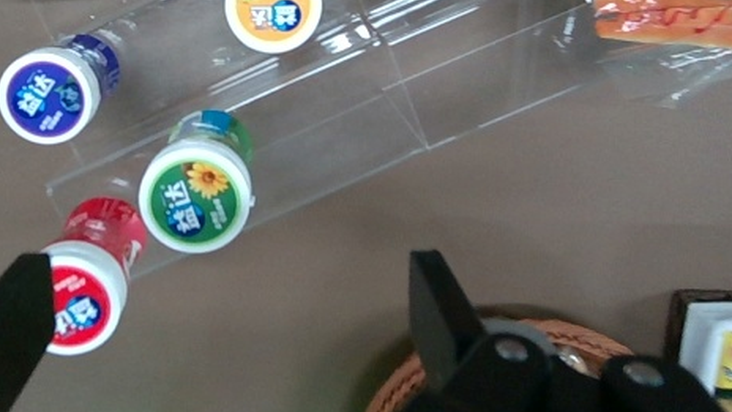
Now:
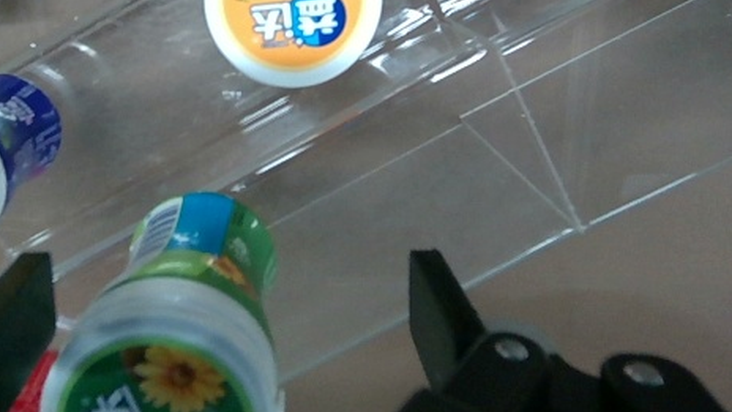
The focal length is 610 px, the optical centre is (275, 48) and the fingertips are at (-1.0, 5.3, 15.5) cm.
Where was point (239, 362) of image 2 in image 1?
[234, 174]
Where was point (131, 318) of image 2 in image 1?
[185, 151]
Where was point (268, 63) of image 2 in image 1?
[257, 38]
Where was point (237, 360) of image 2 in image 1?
[234, 173]
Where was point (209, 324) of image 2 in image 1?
[222, 156]
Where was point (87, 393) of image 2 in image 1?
[163, 183]
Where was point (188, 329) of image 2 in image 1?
[212, 157]
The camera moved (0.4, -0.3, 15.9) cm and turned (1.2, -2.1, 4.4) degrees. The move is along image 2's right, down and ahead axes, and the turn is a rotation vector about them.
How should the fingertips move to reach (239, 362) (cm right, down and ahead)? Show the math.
Same point in image 1: (234, 174)
Lens distortion: small
With the camera's turn undone = (234, 174) rotated by (-1.2, 2.1, -4.4) degrees = (267, 189)
Shift in y = 189 - 362 = -173 px
Pixels from centre = 189 - 48 = 141 px
Depth = (focal length × move down - pixels from centre × move ahead) / shift = (610 × (-0.3) - 141 × 15.9) / (-173) = (-183 - 2241.9) / (-173) = -2424.9 / (-173) = 14.0 cm
Right of the camera = (x - centre x) × depth / focal length = (239 - 275) × 14.0 / 610 = -0.8 cm
Down from the camera = (y - centre y) × depth / focal length = (362 - 48) × 14.0 / 610 = 7.2 cm
Offset = (right, down, depth) - fingertips = (-0.8, 7.2, 14.0) - (-1.0, 5.3, 15.5) = (0.2, 1.9, -1.5) cm
Between the fingers? maybe
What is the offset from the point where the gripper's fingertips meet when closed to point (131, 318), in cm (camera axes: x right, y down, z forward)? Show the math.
Same point in image 1: (185, 151)
Lens distortion: small
With the camera's turn undone = (185, 151) rotated by (-1.2, 2.1, -4.4) degrees = (216, 169)
Shift in y = 169 - 318 = -149 px
Pixels from centre = 169 - 48 = 121 px
Depth = (focal length × move down - pixels from centre × move ahead) / shift = (610 × (-0.3) - 121 × 15.9) / (-149) = (-183 - 1923.9) / (-149) = -2106.9 / (-149) = 14.1 cm
Right of the camera = (x - centre x) × depth / focal length = (131 - 275) × 14.1 / 610 = -3.3 cm
Down from the camera = (y - centre y) × depth / focal length = (318 - 48) × 14.1 / 610 = 6.2 cm
Offset = (right, down, depth) - fingertips = (-3.3, 6.2, 14.1) - (-1.0, 5.3, 15.5) = (-2.3, 0.9, -1.4) cm
Between the fingers? maybe
